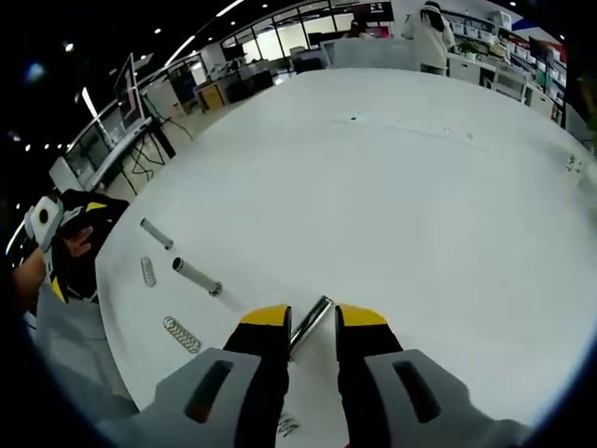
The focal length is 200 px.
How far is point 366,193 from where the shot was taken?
206mm

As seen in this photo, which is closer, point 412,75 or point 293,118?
point 293,118

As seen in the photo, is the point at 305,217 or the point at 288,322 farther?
the point at 305,217

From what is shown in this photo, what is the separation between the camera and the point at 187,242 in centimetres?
22.8

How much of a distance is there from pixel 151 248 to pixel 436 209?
394 millimetres

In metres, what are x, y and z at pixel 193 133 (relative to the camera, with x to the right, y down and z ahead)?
(-2.144, -1.626, 3.029)

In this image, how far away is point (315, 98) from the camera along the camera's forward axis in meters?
0.466

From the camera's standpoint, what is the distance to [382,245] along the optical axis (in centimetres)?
16.3

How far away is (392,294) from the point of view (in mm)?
135

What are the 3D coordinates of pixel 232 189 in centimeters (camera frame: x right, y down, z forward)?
(-10.8, -4.4, 27.2)

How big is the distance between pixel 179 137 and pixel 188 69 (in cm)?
242.2

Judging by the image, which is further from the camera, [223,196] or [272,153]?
[272,153]

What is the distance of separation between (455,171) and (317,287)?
219 millimetres

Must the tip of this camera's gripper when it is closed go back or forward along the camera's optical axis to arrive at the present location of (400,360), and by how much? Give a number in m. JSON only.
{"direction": "back", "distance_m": 0.074}

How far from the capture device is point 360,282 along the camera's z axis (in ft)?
0.487

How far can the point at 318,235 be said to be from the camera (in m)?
0.187

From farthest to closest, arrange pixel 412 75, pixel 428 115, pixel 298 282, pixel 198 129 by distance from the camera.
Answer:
pixel 198 129, pixel 412 75, pixel 428 115, pixel 298 282

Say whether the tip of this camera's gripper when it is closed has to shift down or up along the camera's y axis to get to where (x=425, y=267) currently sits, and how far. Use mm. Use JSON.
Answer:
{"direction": "up", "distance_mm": 22}

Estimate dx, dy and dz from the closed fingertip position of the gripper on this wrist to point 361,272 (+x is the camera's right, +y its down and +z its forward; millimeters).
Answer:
(40, -19, 28)

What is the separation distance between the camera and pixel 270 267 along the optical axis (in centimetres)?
17.7

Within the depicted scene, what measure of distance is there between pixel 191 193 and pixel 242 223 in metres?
0.159

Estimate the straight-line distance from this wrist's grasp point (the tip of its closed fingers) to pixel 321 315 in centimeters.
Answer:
1.6

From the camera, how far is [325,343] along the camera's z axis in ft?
0.408

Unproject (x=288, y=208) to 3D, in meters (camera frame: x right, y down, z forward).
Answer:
(-0.020, -0.013, 0.219)

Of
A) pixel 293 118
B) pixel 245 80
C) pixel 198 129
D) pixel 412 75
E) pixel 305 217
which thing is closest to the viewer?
pixel 305 217

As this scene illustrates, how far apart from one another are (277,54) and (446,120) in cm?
520.9

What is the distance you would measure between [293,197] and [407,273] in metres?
0.149
